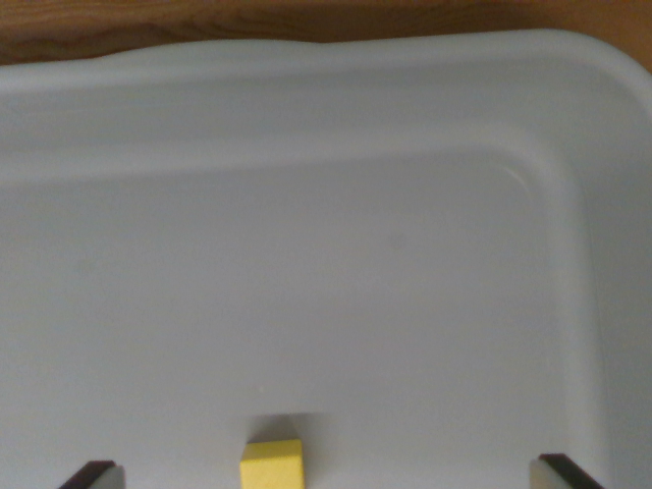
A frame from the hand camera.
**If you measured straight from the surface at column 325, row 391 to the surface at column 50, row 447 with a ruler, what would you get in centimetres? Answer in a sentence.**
A string stretched from the surface at column 325, row 391 to the surface at column 50, row 447 would measure 21.6 centimeters.

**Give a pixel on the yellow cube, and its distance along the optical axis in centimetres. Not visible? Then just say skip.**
column 273, row 465, 45.2 centimeters

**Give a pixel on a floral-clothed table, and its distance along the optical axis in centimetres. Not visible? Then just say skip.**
skip

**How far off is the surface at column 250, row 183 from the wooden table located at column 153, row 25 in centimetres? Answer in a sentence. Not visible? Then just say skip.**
The real-world distance between the wooden table located at column 153, row 25 and the surface at column 250, row 183 is approximately 14.6 centimeters.

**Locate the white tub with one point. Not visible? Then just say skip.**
column 569, row 122

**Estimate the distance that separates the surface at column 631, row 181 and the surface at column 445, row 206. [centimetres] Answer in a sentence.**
The distance of the surface at column 631, row 181 from the surface at column 445, row 206 is about 13.4 centimeters.

